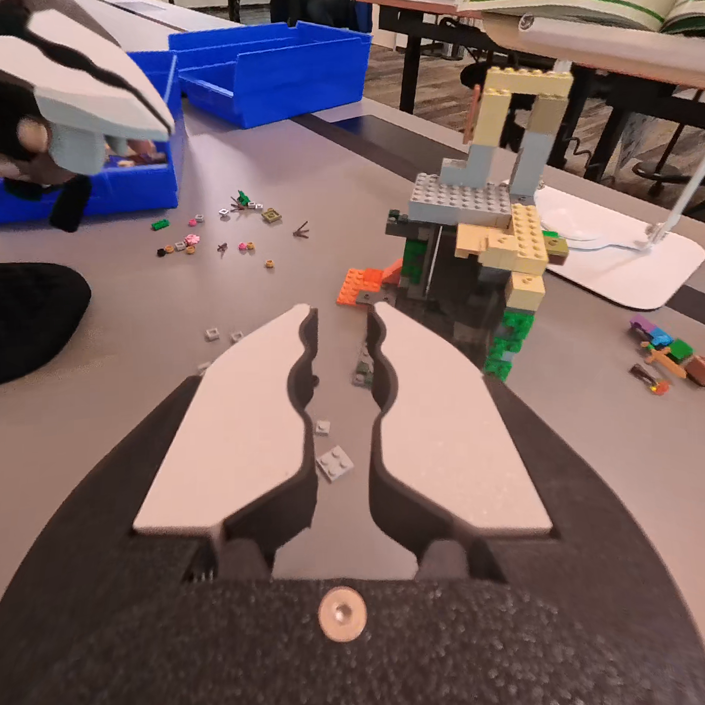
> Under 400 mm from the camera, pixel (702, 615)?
yes
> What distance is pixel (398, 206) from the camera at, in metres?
Somewhere near 0.456 m.
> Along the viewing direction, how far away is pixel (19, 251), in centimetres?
Maybe 36.8 cm.
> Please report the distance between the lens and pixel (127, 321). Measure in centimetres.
Depth: 30.8 cm.
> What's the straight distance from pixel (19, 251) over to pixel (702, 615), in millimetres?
Best guess: 553 mm.
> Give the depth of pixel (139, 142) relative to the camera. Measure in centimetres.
Maybe 43.8 cm.
